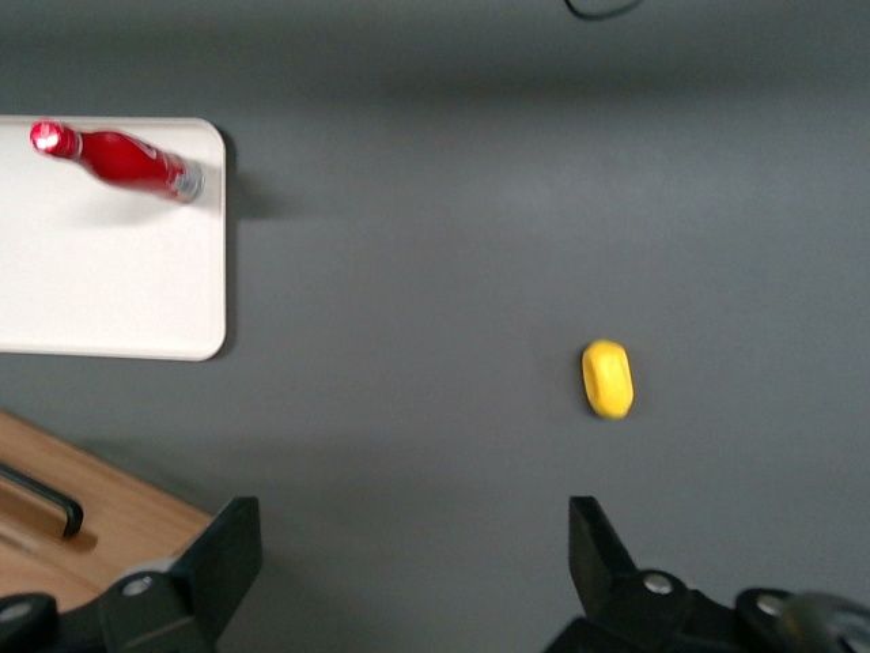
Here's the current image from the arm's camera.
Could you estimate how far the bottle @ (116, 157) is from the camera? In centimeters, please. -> 45.0cm
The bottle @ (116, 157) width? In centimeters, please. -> 4.6cm
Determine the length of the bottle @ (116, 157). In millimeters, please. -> 171mm
